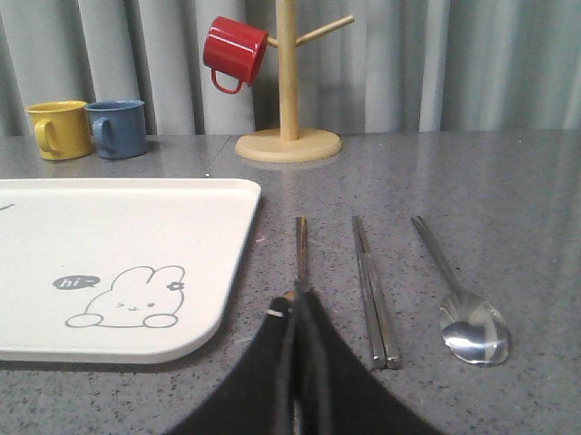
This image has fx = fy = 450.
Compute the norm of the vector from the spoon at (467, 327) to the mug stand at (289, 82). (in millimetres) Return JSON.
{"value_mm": 420}

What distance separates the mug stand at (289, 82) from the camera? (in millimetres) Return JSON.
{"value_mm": 592}

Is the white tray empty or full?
Empty

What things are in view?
A white tray, some mugs, a wooden mug stand, a spoon and other slim utensils on a grey surface.

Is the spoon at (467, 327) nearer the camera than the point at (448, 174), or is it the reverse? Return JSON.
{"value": "spoon at (467, 327)"}

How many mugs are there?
There are three mugs.

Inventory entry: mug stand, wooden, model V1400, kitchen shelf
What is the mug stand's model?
V1400

